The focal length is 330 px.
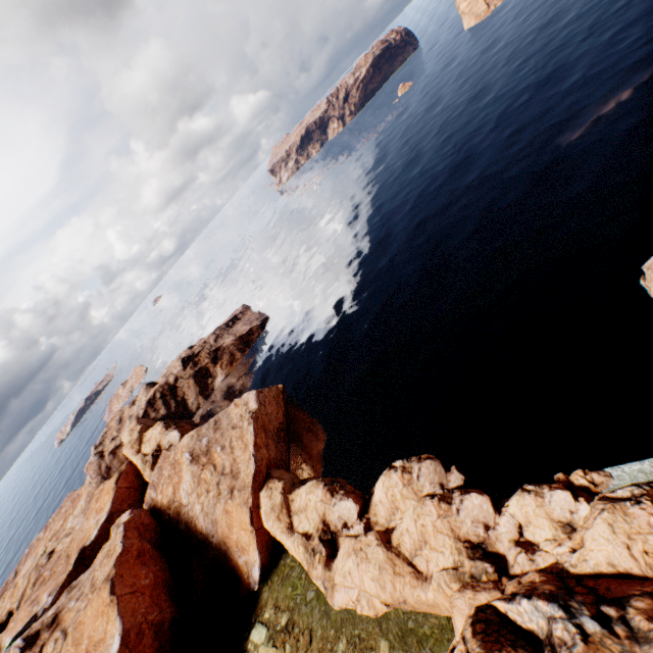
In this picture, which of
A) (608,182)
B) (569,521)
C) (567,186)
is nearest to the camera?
(569,521)

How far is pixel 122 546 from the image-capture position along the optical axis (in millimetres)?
39094

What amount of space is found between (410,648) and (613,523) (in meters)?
14.9

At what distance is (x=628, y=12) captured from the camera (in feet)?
171

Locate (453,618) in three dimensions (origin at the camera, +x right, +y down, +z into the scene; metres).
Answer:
(7.47, 17.19, 19.20)

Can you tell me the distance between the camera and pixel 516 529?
2166 centimetres

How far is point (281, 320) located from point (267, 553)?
47.5 meters

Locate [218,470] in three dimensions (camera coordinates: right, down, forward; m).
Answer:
(-14.52, 19.47, 44.03)

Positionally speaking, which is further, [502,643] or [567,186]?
[567,186]

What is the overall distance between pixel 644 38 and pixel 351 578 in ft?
250

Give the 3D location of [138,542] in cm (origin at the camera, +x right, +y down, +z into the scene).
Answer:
(-2382, 2730, 4131)

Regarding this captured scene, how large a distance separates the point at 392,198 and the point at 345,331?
36.5 m

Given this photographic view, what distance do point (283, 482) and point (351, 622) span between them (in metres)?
14.2

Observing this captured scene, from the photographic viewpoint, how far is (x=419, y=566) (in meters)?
23.2

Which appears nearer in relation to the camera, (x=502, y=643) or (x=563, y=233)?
(x=502, y=643)

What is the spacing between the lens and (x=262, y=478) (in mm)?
38094

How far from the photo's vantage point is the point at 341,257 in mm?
72312

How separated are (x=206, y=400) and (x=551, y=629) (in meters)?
73.2

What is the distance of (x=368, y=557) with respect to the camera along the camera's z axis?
2552cm

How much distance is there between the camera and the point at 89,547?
51.7m

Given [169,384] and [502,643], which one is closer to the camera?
[502,643]

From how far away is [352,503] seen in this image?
30.6 m

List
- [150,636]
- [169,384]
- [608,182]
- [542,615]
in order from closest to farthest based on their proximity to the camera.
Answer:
[542,615]
[150,636]
[608,182]
[169,384]
